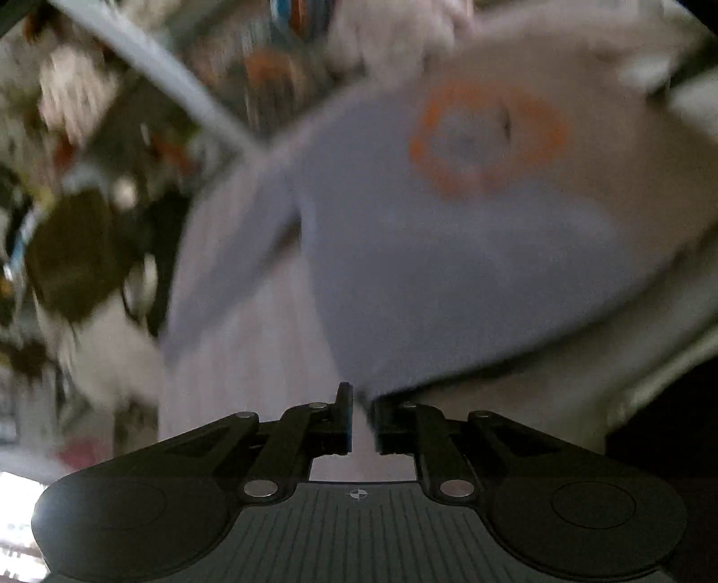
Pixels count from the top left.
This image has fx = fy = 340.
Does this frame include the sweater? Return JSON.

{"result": true}

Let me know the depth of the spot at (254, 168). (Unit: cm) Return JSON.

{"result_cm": 46.4}

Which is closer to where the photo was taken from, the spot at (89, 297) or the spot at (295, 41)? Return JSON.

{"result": "spot at (295, 41)"}

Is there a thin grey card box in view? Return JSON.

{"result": false}

